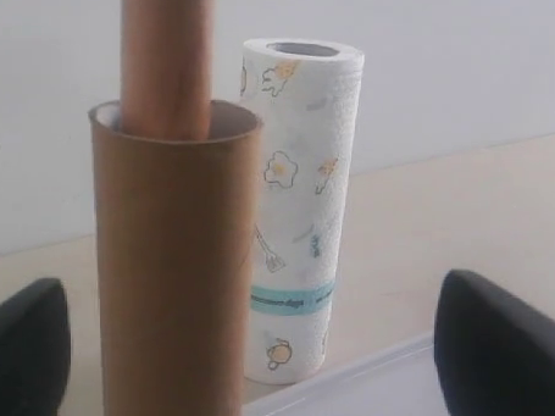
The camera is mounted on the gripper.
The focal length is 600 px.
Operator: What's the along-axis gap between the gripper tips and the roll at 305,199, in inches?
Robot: 10.4
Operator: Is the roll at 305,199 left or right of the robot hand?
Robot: right
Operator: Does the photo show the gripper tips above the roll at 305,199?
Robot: no
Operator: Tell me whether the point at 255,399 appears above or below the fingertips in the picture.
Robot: below
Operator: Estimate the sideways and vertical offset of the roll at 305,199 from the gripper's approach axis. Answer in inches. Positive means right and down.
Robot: 1.3, 3.0
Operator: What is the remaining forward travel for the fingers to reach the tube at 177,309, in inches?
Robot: 1.7
